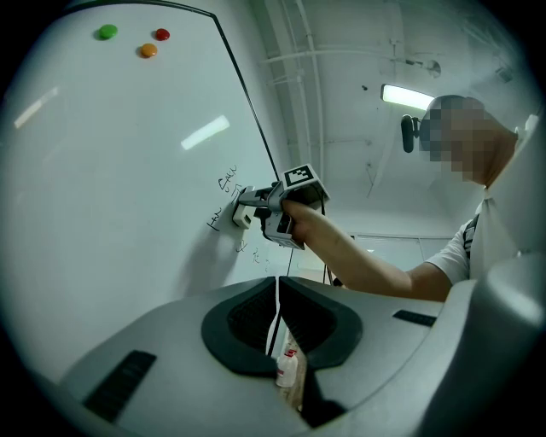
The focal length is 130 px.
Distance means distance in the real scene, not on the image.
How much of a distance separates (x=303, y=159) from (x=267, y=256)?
2077 mm

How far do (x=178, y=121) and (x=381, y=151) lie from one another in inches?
110.53

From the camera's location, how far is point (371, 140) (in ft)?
5.55

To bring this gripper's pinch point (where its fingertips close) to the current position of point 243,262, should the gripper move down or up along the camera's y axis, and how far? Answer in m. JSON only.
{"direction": "down", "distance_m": 0.084}

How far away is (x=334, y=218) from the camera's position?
2323mm

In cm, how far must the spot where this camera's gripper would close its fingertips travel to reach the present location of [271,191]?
16.5

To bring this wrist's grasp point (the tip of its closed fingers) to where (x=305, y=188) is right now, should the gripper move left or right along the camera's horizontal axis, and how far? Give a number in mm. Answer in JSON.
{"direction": "right", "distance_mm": 52}

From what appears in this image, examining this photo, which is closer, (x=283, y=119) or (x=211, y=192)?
(x=211, y=192)

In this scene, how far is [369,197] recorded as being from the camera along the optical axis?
7.596 ft

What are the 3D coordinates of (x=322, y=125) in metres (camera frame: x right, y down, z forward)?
(0.703, -1.339, 1.641)

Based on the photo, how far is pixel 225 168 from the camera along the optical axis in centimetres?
27.7

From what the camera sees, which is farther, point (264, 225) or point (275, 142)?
point (275, 142)

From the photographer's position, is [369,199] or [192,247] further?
[369,199]

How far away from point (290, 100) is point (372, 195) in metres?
2.37

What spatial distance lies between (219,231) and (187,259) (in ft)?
0.30

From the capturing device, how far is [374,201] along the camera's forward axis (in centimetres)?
224.6

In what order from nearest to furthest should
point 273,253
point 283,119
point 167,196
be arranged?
point 167,196 → point 273,253 → point 283,119

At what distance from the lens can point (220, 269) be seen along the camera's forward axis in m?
0.27

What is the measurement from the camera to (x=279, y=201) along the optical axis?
228mm

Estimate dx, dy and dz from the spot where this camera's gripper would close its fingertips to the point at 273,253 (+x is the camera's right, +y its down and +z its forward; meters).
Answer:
(-0.016, 0.124, 0.457)

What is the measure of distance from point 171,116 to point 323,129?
7.527 ft

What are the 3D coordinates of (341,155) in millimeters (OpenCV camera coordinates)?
(1234, -1100, 2110)

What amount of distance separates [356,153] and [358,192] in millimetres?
855

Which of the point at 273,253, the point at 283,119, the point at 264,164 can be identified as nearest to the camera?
the point at 264,164

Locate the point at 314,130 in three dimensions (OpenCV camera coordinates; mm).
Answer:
(634, -1376, 1816)

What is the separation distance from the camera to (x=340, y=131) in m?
1.75

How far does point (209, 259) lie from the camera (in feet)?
0.78
